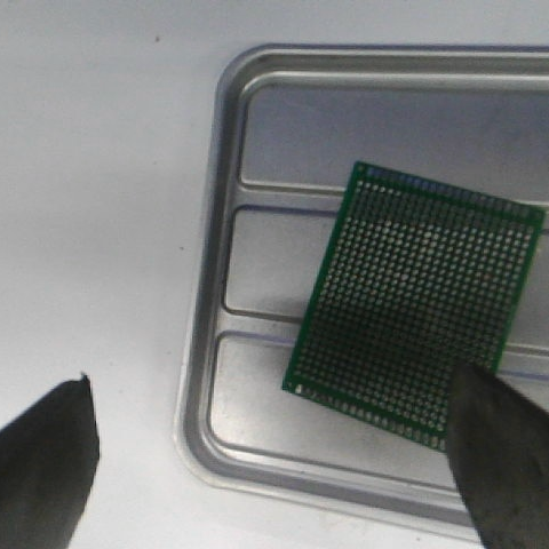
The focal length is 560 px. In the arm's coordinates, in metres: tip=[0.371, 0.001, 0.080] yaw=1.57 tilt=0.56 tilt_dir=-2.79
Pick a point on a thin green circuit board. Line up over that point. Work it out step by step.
Thin green circuit board: pixel (428, 260)
Going straight down, the gripper lands at: (319, 393)
Error right in the image ≈ 0.037 m
Error up in the image ≈ 0.042 m
Image right, in the arm's axes = (cos(yaw), sin(yaw)) = (cos(1.57), sin(1.57)) = (0.001, 1.000)
Image up, in the arm's axes = (-sin(yaw), cos(yaw)) = (-1.000, 0.001)
Move = error right × image right + error up × image up = 0.037 × (0.001, 1.000) + 0.042 × (-1.000, 0.001) = (-0.042, 0.037) m
Target = tip + move = (0.371, 0.001) + (-0.042, 0.037) = (0.329, 0.038) m
Distance to move = √((-0.042)² + 0.037²) = 0.056 m
Lined up already (within 0.02 m)? 0.056 ≥ 0.02, so no
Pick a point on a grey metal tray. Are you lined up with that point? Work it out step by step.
Grey metal tray: pixel (527, 126)
Going straight down, the gripper lands at: (319, 393)
Error right in the image ≈ 0.070 m
Error up in the image ≈ 0.083 m
Image right, in the arm's axes = (cos(yaw), sin(yaw)) = (cos(1.57), sin(1.57)) = (0.001, 1.000)
Image up, in the arm's axes = (-sin(yaw), cos(yaw)) = (-1.000, 0.001)
Move = error right × image right + error up × image up = 0.070 × (0.001, 1.000) + 0.083 × (-1.000, 0.001) = (-0.083, 0.070) m
Target = tip + move = (0.371, 0.001) + (-0.083, 0.070) = (0.288, 0.071) m
Distance to move = √((-0.083)² + 0.070²) = 0.109 m
Lined up (within 0.02 m)? 0.109 ≥ 0.02, so no
